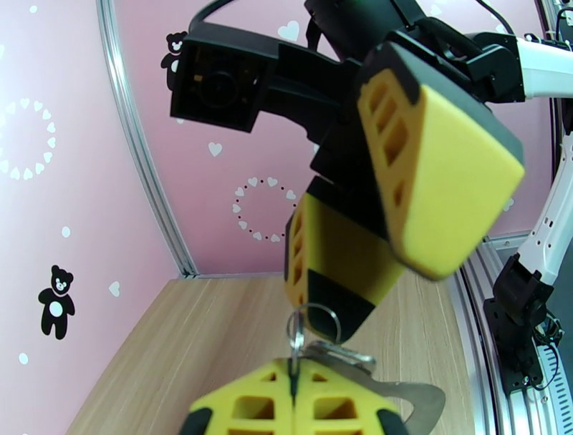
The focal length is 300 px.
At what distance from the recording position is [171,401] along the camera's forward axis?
1.369 ft

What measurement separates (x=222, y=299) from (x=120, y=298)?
0.26 metres

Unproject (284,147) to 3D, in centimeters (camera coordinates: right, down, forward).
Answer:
(-1.7, -16.6, 63.9)

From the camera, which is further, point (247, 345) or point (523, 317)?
point (247, 345)

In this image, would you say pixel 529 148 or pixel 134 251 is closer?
pixel 529 148

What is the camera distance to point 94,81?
55.6 centimetres

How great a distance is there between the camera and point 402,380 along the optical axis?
372 mm

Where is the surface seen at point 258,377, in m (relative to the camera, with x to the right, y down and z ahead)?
(-0.010, 0.043, 0.076)

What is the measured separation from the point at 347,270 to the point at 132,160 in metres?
0.76

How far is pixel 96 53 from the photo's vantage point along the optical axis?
1.788 feet

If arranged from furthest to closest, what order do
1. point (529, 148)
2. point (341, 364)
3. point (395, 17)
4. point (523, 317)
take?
point (529, 148) > point (523, 317) > point (395, 17) > point (341, 364)

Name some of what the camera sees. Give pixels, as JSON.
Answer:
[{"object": "keyring", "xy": [315, 320]}]

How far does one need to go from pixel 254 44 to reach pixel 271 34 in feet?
1.71

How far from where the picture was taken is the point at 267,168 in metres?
0.67

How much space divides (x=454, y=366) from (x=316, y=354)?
1.281 ft

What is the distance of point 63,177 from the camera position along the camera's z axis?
0.49 meters

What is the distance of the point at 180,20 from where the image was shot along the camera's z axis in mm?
531

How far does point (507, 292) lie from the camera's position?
0.32m
